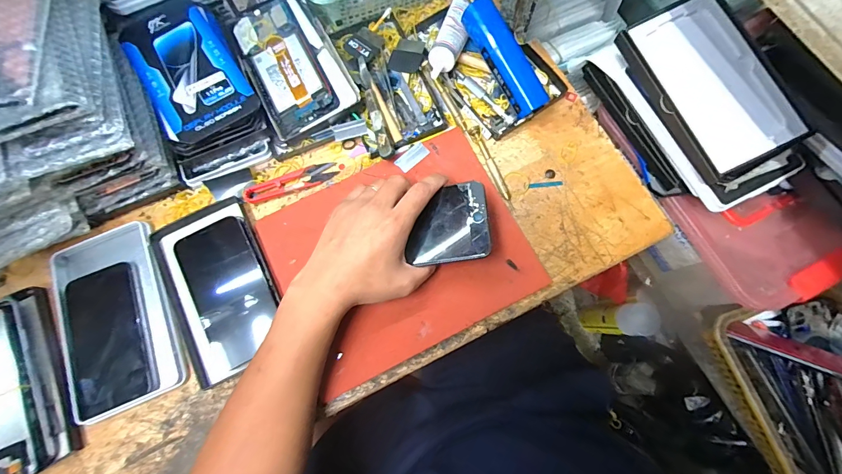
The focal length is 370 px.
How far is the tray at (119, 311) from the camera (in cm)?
37.8
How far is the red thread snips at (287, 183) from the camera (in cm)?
42.2
